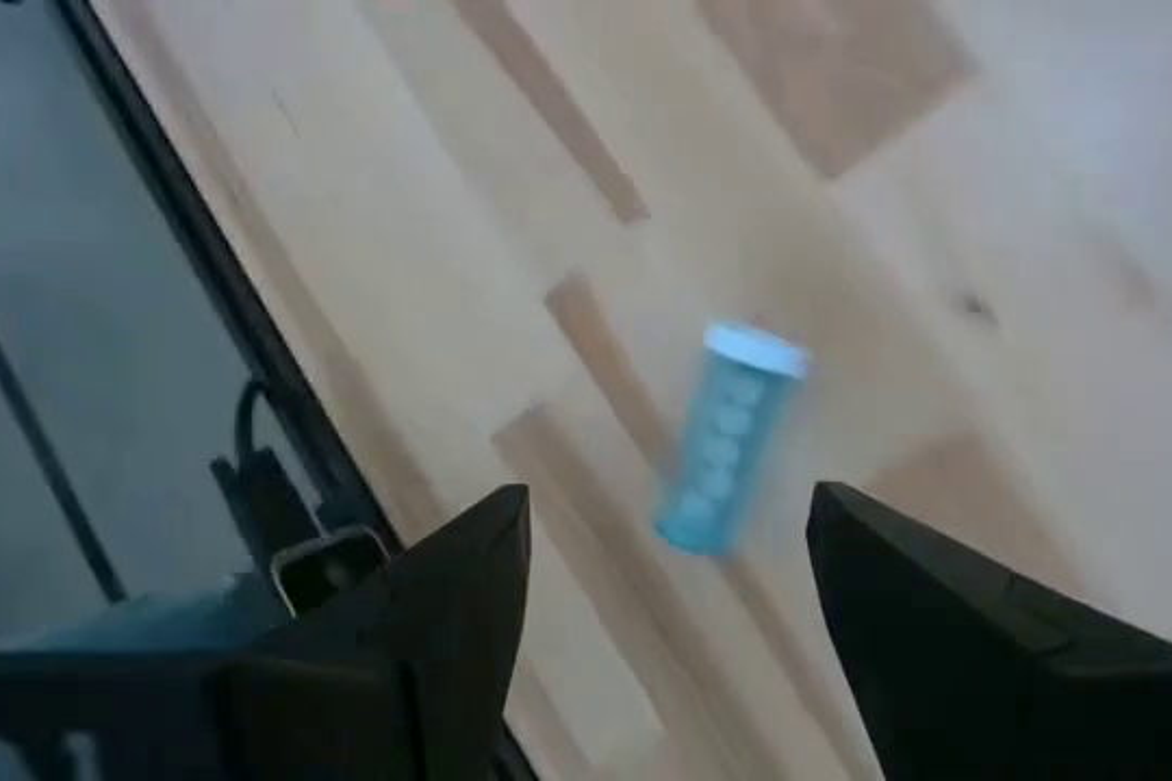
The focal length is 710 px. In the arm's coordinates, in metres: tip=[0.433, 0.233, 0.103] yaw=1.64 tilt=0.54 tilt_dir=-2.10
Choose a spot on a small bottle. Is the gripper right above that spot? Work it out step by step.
Small bottle: at (756, 361)
Spot straight below the gripper: (802, 437)
Offset right in the image ≈ -0.006 m
Offset up in the image ≈ 0.023 m
Image right, in the arm's axes = (cos(yaw), sin(yaw)) = (cos(1.64), sin(1.64)) = (-0.069, 0.998)
Image up, in the arm's axes = (-sin(yaw), cos(yaw)) = (-0.998, -0.069)
Move = offset right × image right + offset up × image up = -0.006 × (-0.069, 0.998) + 0.023 × (-0.998, -0.069) = (-0.023, -0.008) m
Target = tip + move = (0.433, 0.233) + (-0.023, -0.008) = (0.410, 0.225) m
Length of the move = √((-0.023)² + (-0.008)²) = 0.024 m
Lined up (within 0.02 m)? 0.024 ≥ 0.02, so no
